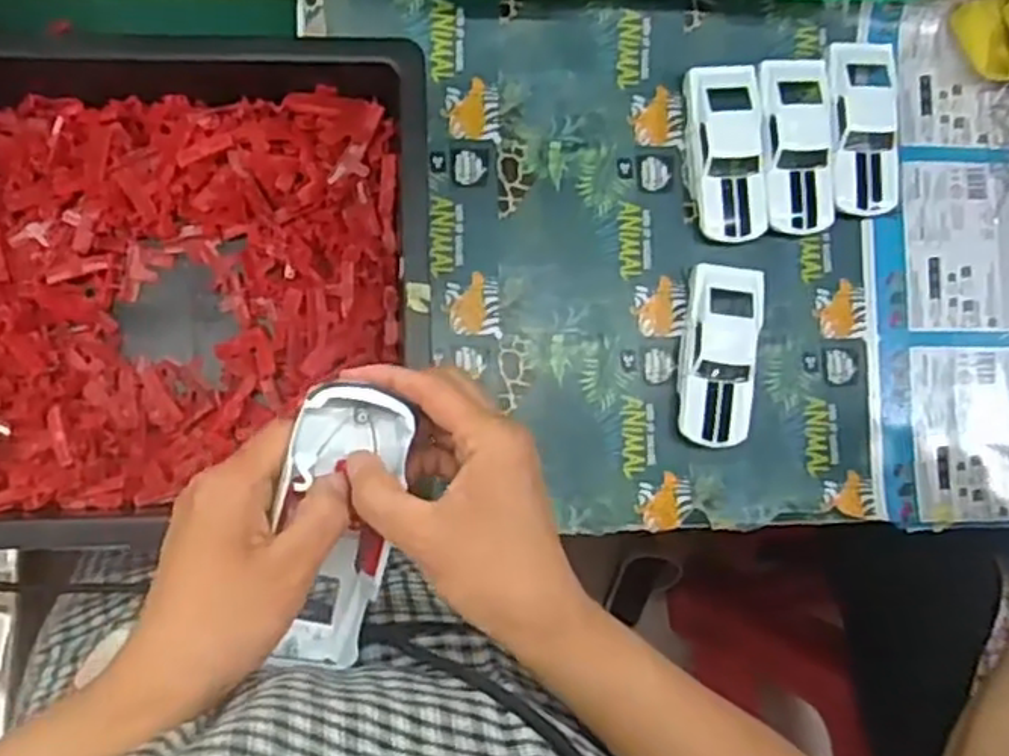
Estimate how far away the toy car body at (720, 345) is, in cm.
65.6
